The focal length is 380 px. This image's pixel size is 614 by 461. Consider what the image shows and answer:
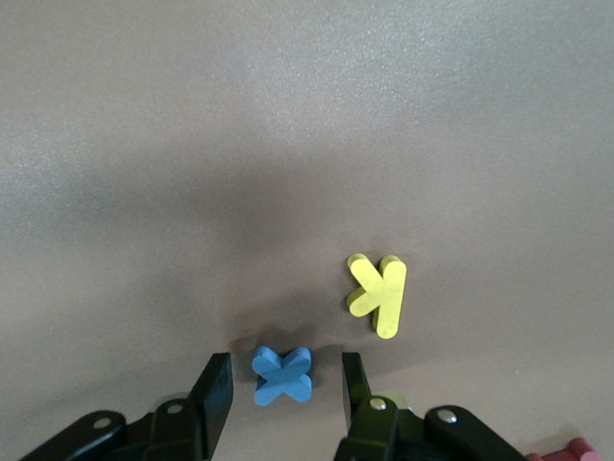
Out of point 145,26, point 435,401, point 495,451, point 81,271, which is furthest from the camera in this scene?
point 435,401

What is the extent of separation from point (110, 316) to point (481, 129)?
0.163m

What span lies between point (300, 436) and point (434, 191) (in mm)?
126

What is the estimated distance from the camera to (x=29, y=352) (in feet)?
0.517

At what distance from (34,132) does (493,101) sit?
0.166 metres

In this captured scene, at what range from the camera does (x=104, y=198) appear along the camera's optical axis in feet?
0.466

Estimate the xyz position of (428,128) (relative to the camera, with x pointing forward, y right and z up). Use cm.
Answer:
(14.1, 4.5, 3.8)

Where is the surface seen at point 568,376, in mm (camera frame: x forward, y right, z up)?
(172, 121, -68)

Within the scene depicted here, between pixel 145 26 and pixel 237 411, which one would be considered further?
pixel 237 411

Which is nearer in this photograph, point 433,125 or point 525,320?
point 433,125

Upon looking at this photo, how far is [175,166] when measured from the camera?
5.52 inches

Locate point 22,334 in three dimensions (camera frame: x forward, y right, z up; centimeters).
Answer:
(15.5, -11.7, -4.3)

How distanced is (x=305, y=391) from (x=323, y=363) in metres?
0.014

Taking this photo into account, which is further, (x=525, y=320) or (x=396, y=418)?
(x=525, y=320)

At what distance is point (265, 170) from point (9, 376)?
0.460ft

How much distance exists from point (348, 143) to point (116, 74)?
0.085 meters

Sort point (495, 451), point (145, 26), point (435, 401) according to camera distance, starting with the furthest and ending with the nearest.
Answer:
point (435, 401) → point (145, 26) → point (495, 451)

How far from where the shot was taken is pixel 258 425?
171 millimetres

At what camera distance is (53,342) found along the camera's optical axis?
0.157 metres

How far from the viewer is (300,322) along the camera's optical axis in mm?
159

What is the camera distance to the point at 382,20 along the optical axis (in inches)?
5.14

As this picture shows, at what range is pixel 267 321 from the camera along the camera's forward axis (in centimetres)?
15.8

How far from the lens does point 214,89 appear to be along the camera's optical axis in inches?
5.27
